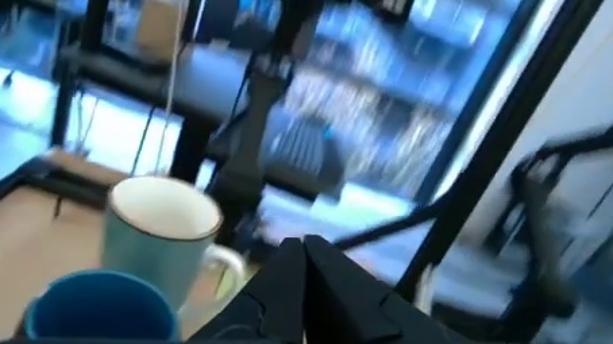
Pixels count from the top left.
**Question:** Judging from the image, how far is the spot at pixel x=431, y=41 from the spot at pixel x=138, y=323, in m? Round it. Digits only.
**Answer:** 3.6

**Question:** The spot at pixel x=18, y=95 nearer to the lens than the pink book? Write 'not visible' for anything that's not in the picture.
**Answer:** not visible

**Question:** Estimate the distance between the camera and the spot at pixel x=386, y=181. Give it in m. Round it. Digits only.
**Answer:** 3.9

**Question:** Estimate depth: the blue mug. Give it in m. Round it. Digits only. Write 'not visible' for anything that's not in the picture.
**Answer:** 0.3

